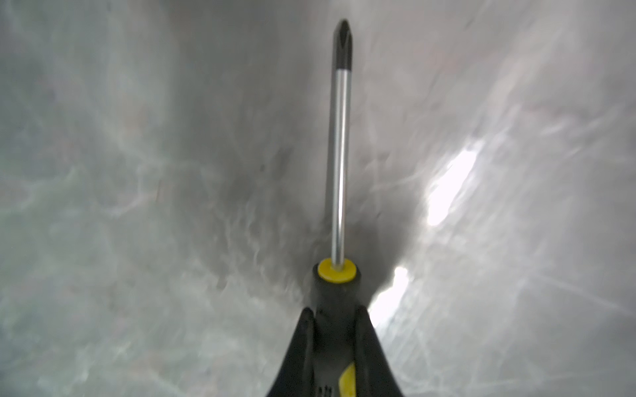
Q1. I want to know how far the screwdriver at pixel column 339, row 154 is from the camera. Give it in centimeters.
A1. Estimated at 7.3 cm.

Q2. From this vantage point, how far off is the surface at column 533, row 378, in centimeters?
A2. Roughly 9.2 cm from the viewpoint.

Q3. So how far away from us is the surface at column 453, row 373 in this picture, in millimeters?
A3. Looks like 98 mm.

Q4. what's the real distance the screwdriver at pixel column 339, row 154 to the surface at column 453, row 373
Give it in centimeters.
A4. Close to 10.3 cm.

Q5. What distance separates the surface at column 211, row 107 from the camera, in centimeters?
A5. Roughly 7.7 cm from the viewpoint.

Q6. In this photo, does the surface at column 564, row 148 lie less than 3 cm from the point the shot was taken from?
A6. No.

